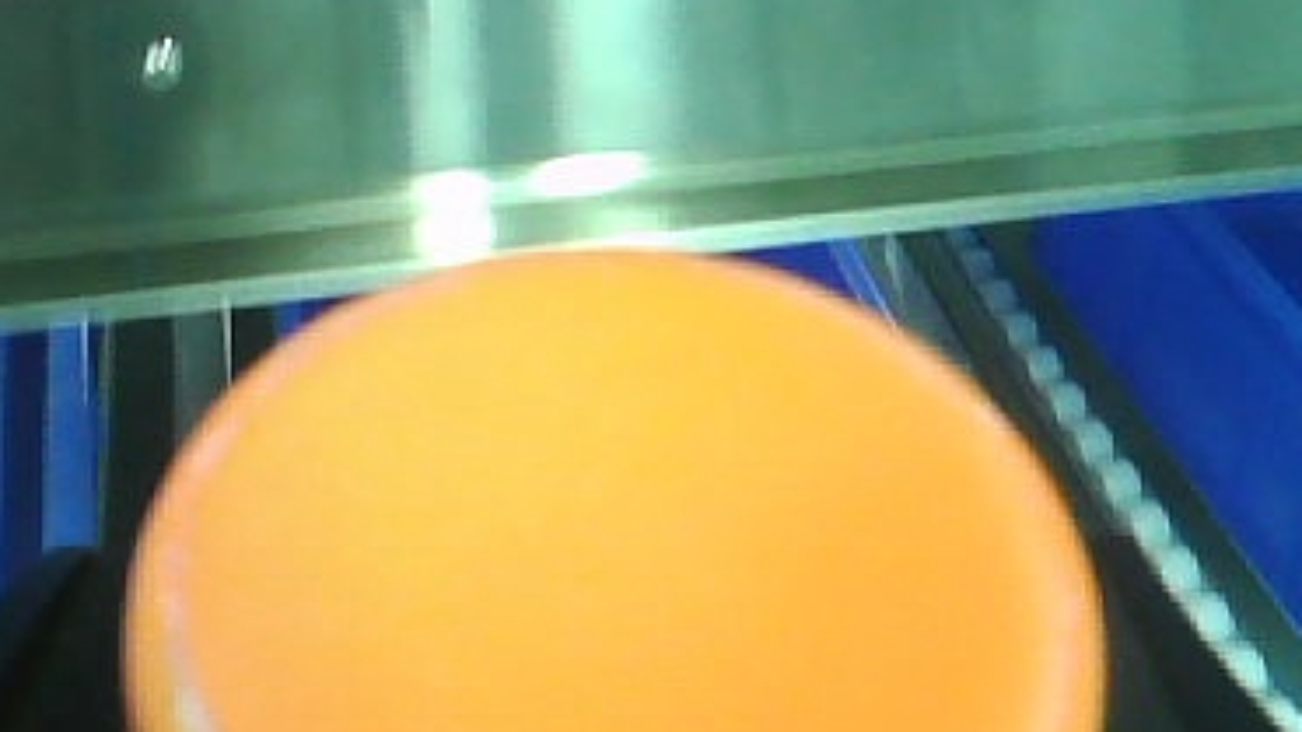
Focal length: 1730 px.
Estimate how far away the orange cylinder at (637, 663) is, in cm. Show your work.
Actual size ≈ 4.6 cm
Edges: (127, 663), (1104, 663)
Apparent size = 1104 − 127 = 977 px
Depth = focal length × actual size ÷ apparent size = 1730 × 4.6 ÷ 977 = 8.1 cm
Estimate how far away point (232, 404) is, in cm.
9.2
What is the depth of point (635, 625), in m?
0.081
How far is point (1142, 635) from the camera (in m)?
0.096
